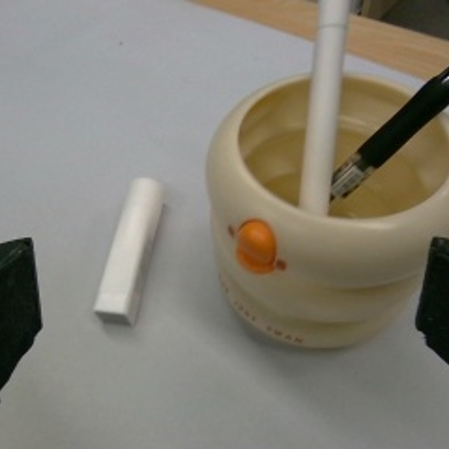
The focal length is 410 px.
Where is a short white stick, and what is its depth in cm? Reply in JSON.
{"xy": [130, 249], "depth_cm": 23.0}
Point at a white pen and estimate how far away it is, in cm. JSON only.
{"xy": [326, 103], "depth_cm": 15.7}
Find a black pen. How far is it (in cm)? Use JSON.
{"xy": [412, 107], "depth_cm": 14.0}
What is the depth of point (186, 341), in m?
0.216
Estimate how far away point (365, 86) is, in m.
0.176
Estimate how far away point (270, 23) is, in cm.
42.5
